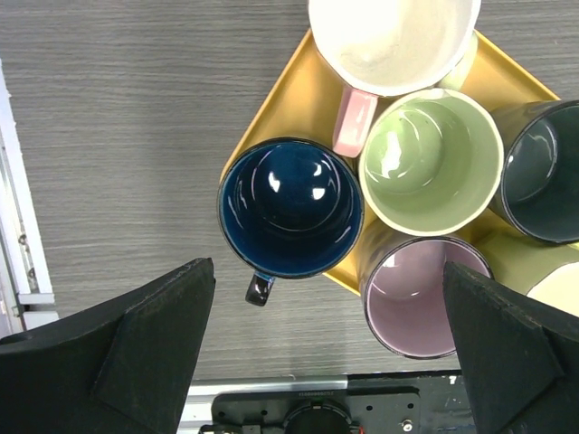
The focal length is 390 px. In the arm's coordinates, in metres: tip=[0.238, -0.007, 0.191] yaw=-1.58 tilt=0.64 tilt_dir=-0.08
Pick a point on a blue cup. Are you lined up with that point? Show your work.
Blue cup: pixel (289, 189)
Going straight down, the gripper lands at: (320, 193)
Error right in the picture ≈ -0.024 m
Error up in the picture ≈ 0.003 m
Picture right, in the arm's axes = (cos(yaw), sin(yaw)) = (cos(-1.58), sin(-1.58)) = (-0.009, -1.000)
Picture up, in the arm's axes = (-sin(yaw), cos(yaw)) = (1.000, -0.009)
Move = error right · picture right + error up · picture up = -0.024 · (-0.009, -1.000) + 0.003 · (1.000, -0.009) = (0.003, 0.024) m
Target = tip + move = (0.238, -0.007) + (0.003, 0.024) = (0.241, 0.017) m
Distance to move = √(0.003² + 0.024²) = 0.024 m
Lined up (within 0.02 m)? 0.024 ≥ 0.02, so no
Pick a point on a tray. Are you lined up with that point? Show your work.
Tray: pixel (300, 106)
Going straight down, the gripper lands at: (320, 193)
Error right in the picture ≈ -0.014 m
Error up in the picture ≈ 0.068 m
Picture right, in the arm's axes = (cos(yaw), sin(yaw)) = (cos(-1.58), sin(-1.58)) = (-0.009, -1.000)
Picture up, in the arm's axes = (-sin(yaw), cos(yaw)) = (1.000, -0.009)
Move = error right · picture right + error up · picture up = -0.014 · (-0.009, -1.000) + 0.068 · (1.000, -0.009) = (0.068, 0.013) m
Target = tip + move = (0.238, -0.007) + (0.068, 0.013) = (0.306, 0.006) m
Distance to move = √(0.068² + 0.013²) = 0.069 m
Lined up (within 0.02 m)? 0.069 ≥ 0.02, so no
